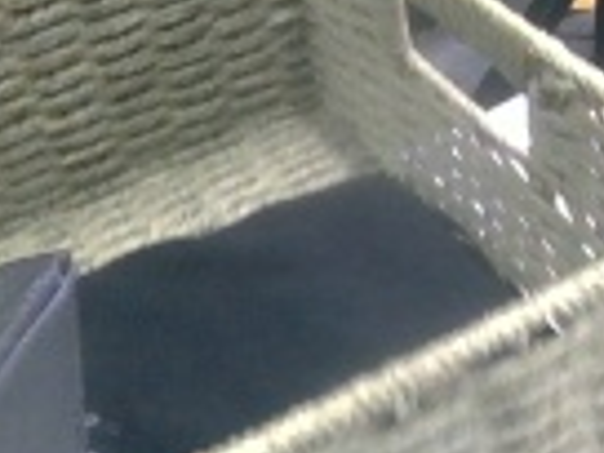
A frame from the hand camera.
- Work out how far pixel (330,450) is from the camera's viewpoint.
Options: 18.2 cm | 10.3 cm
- 18.2 cm
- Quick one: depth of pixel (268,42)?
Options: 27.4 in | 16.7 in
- 16.7 in
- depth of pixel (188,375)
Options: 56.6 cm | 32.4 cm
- 32.4 cm
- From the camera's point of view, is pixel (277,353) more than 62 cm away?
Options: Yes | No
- No
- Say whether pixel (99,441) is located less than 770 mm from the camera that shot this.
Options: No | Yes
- Yes
